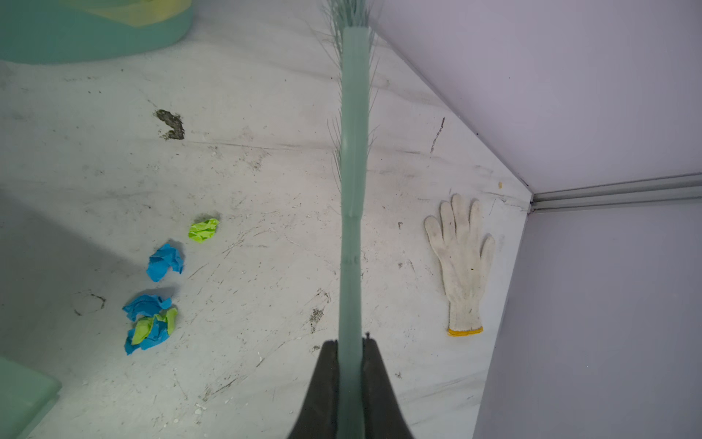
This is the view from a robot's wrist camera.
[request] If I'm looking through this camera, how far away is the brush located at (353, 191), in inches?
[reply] 3.7 in
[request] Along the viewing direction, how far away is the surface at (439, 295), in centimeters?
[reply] 39.6 cm
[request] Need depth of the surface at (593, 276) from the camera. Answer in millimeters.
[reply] 438 mm
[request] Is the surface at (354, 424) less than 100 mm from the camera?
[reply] Yes
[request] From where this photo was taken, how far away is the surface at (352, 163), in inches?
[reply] 3.6 in
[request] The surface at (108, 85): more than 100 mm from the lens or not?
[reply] Yes
